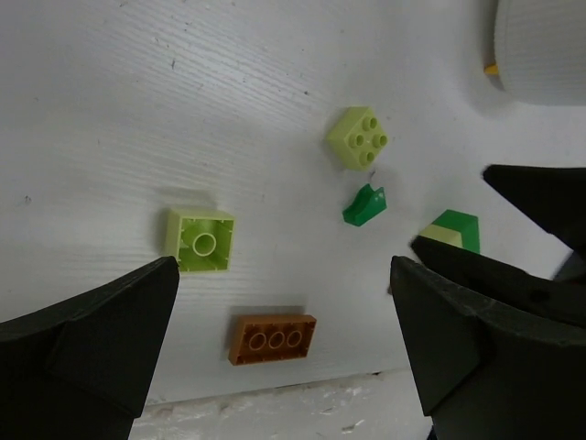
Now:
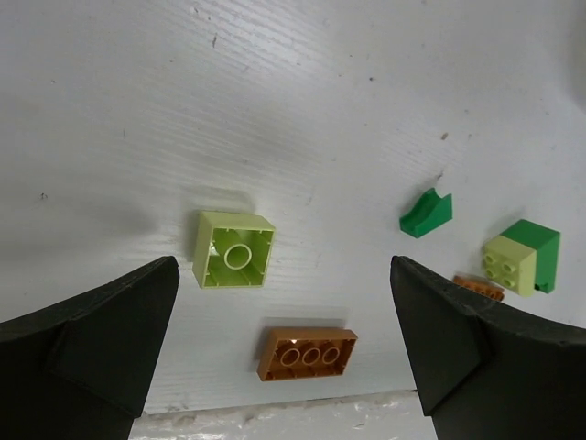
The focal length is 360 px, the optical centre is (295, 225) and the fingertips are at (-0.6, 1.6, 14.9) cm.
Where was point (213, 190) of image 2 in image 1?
[178, 190]
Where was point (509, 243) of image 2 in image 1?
[439, 229]
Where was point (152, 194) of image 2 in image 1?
[125, 195]
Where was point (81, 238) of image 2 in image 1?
[61, 236]
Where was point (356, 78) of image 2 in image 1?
[293, 92]
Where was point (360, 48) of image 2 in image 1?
[294, 68]
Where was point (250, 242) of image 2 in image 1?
[214, 231]
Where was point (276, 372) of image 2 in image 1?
[246, 356]
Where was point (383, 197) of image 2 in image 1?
[326, 192]
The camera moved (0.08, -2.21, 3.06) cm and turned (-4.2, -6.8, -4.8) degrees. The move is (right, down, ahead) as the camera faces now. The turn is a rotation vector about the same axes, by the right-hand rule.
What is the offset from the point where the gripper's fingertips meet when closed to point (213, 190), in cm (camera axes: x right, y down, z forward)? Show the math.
Same point in image 1: (178, 190)
Lens distortion: small
With the camera's turn undone = (178, 190) rotated by (4.2, 6.8, 4.8) degrees = (227, 157)
Disparity in y = 157 − 190 = -33 px
Pixels from centre = 157 − 225 = -68 px
Depth = (focal length × move down − pixels from centre × move ahead) / disparity = (360 × (-2.21) − (-68) × 3.06) / (-33) = (-795.6 − (-208.08)) / (-33) = -587.52 / (-33) = 17.8 cm
Right of the camera = (x − centre x) × depth / focal length = (213 − 295) × 17.8 / 360 = -4.1 cm
Down from the camera = (y − centre y) × depth / focal length = (190 − 225) × 17.8 / 360 = -1.7 cm
Offset = (right, down, depth) − fingertips = (-4.1, -1.7, 17.8) − (-0.6, 1.6, 14.9) = (-3.5, -3.3, 2.9) cm
Would the fingertips close on that exact spot? no
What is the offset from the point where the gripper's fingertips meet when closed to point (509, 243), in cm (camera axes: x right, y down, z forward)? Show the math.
Same point in image 1: (439, 229)
Lens distortion: small
With the camera's turn undone = (439, 229) rotated by (4.2, 6.8, 4.8) degrees = (492, 217)
Disparity in y = 217 − 243 = -26 px
Pixels from centre = 217 − 225 = -8 px
Depth = (focal length × move down − pixels from centre × move ahead) / disparity = (360 × (-2.21) − (-8) × 3.06) / (-26) = (-795.6 − (-24.48)) / (-26) = -771.12 / (-26) = 29.7 cm
Right of the camera ≈ 17.9 cm
Down from the camera ≈ 1.5 cm
Offset = (right, down, depth) − fingertips = (17.9, 1.5, 29.7) − (-0.6, 1.6, 14.9) = (18.5, -0.1, 14.8) cm
Would the fingertips close on that exact spot? no
